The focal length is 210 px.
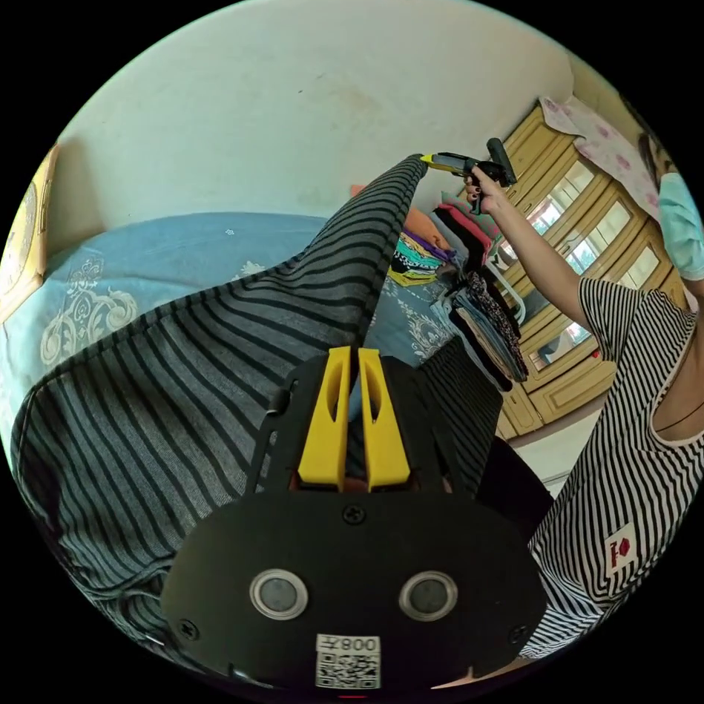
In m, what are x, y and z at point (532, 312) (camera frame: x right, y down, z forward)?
(1.486, -0.334, 1.326)

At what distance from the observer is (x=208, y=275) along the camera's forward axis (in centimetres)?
36.3

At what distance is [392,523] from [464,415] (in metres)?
0.54

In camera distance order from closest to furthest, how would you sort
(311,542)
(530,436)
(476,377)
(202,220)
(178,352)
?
1. (311,542)
2. (178,352)
3. (202,220)
4. (476,377)
5. (530,436)

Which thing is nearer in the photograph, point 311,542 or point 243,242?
point 311,542

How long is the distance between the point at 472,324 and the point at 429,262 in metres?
0.33

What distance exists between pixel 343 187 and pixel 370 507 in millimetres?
1033

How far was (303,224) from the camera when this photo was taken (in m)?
0.69

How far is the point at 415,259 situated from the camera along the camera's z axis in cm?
71.7

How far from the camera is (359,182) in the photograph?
76.3cm

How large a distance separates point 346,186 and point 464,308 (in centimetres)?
72.2

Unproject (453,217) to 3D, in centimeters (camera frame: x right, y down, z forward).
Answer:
(60.1, -80.4, 101.2)

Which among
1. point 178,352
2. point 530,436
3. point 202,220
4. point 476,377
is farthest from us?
point 530,436

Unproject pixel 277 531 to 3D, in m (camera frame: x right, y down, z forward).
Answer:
(-0.020, 0.047, 0.041)

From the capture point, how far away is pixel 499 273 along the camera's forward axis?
4.069ft

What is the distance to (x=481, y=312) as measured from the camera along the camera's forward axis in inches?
26.54

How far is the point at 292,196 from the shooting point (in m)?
0.65

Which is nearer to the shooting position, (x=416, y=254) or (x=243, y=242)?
(x=243, y=242)

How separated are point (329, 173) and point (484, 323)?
0.83 meters

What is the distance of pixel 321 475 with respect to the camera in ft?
0.20

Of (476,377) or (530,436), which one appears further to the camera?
(530,436)

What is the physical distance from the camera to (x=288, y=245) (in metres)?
0.56
